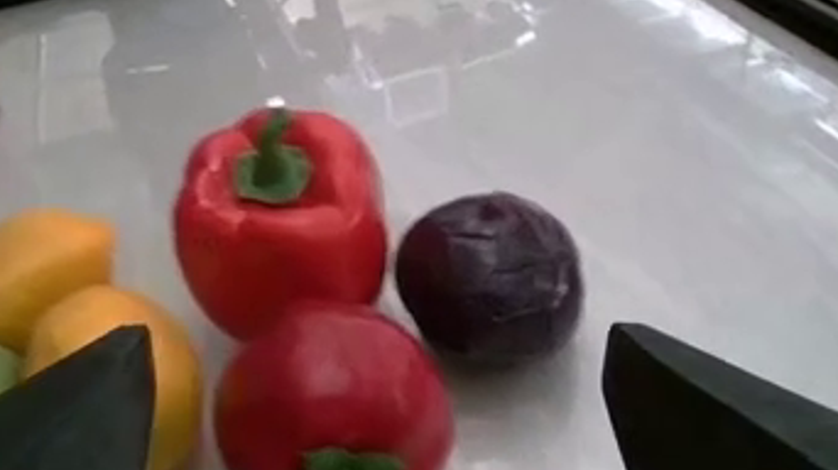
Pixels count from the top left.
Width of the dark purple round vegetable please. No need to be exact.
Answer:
It measures about 0.06 meters.
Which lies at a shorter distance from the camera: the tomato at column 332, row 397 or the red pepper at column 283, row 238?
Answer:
Should be the tomato.
